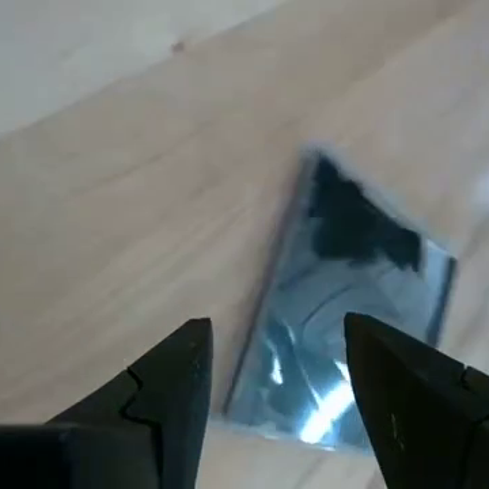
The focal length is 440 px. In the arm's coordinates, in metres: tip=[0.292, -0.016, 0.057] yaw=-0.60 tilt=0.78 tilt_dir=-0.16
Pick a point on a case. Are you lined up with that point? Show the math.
Case: at (355, 272)
Spot straight below the gripper: (157, 299)
Error right in the image ≈ 0.110 m
Error up in the image ≈ 0.002 m
Image right, in the arm's axes = (cos(yaw), sin(yaw)) = (cos(-0.60), sin(-0.60)) = (0.825, -0.565)
Image up, in the arm's axes = (-sin(yaw), cos(yaw)) = (0.565, 0.825)
Move = error right × image right + error up × image up = 0.110 × (0.825, -0.565) + 0.002 × (0.565, 0.825) = (0.092, -0.060) m
Goal = tip + move = (0.292, -0.016) + (0.092, -0.060) = (0.384, -0.076) m
Distance to move = √(0.092² + (-0.060)²) = 0.110 m
Lined up (within 0.02 m)? 0.110 ≥ 0.02, so no
